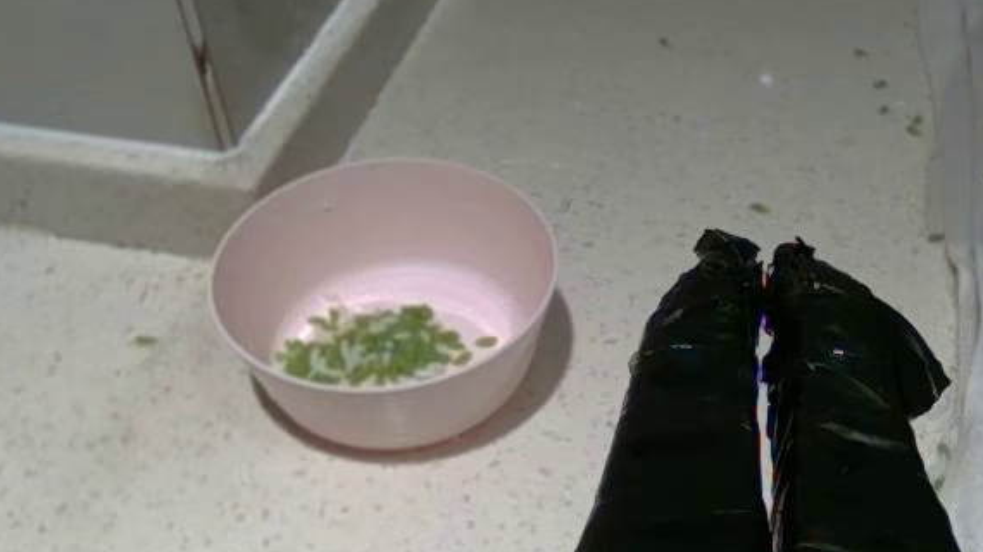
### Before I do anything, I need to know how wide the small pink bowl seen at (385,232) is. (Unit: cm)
approximately 11.9cm

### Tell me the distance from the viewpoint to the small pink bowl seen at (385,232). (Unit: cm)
approximately 44.0cm

